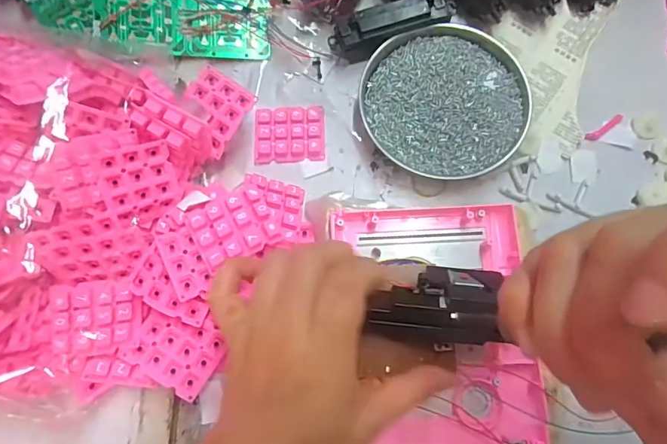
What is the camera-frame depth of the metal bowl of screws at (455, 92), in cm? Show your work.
Edge pixels: (358, 101), (532, 101)
Physical span across the line of sight ≈ 14.6 cm
Span in the image = 532 − 358 = 174 px
Focal length ≈ 440 px
Depth = focal length × physical span ÷ span in the image = 440 × 14.6 ÷ 174 = 36.9 cm
